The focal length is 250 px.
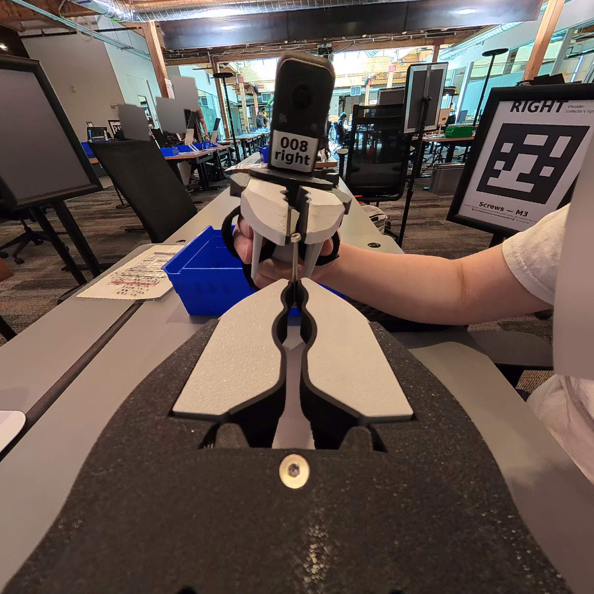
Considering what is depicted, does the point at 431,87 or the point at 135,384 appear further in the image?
the point at 431,87

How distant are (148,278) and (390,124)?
196.4 centimetres

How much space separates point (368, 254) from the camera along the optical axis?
32.4 centimetres

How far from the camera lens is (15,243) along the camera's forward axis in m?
2.753

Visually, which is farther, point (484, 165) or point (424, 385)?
point (484, 165)

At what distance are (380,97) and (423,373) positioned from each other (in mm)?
2986

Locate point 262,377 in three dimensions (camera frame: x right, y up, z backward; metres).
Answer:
(-0.010, -0.024, -0.073)

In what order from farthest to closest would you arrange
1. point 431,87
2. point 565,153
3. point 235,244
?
point 431,87 > point 565,153 > point 235,244

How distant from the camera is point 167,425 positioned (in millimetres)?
60

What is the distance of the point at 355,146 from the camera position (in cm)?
192.4

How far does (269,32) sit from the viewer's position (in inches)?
180.51

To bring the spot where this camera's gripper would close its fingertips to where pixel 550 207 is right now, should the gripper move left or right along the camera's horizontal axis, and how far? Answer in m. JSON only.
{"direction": "right", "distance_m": 0.580}

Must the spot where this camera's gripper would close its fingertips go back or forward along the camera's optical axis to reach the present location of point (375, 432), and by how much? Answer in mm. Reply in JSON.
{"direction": "back", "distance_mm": 84}

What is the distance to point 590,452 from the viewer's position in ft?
0.870

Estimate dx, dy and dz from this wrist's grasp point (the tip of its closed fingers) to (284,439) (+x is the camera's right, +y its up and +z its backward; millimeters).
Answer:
(-12, -161, -123)

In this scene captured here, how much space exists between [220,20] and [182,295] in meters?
6.631

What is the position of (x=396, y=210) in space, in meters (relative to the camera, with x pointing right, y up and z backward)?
(1.299, 1.129, -3.255)

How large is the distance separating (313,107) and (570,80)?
8.049 meters

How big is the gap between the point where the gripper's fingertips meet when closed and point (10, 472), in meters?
0.360

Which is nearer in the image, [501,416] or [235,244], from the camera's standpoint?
[235,244]

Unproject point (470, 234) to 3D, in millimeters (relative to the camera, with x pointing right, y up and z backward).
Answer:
(1729, 620, -2480)

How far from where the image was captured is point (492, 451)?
24.9cm

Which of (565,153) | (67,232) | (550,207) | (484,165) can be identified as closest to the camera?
(565,153)

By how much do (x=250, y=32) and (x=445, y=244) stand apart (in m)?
5.454

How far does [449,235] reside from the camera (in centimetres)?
250.8

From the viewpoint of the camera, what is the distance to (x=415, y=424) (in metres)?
0.062

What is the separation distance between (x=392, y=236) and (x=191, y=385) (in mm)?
2587
